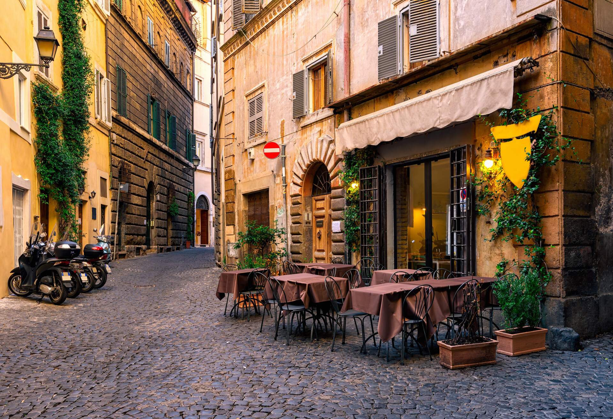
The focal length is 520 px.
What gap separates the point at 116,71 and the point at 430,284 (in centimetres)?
1737

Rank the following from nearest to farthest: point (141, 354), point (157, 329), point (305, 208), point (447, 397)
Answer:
point (447, 397)
point (141, 354)
point (157, 329)
point (305, 208)

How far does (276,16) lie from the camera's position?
13672 millimetres

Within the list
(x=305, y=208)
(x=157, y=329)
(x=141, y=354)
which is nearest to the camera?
(x=141, y=354)

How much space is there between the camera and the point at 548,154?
21.1 ft

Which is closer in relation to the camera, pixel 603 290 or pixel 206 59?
pixel 603 290

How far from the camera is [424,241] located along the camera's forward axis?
9117 mm

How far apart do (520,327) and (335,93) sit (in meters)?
6.89

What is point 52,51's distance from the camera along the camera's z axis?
9.24 m

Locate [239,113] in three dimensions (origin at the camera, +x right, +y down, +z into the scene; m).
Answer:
(-2.03, -2.90, 15.81)

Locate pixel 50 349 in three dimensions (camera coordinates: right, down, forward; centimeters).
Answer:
(-304, 166, 619)

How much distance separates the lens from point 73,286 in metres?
10.3

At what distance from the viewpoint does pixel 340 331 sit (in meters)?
7.11

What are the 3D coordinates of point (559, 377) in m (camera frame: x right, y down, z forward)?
(2.39, 1.59, 4.93)

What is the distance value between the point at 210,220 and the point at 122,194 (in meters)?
16.6

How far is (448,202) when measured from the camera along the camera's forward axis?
27.6 feet

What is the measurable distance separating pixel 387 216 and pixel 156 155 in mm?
17817

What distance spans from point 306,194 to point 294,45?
3721 millimetres

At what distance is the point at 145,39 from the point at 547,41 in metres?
20.4

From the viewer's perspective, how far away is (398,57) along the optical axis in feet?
30.5

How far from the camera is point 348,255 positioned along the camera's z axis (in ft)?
35.0

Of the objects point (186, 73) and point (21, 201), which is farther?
point (186, 73)

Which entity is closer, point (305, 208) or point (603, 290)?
point (603, 290)
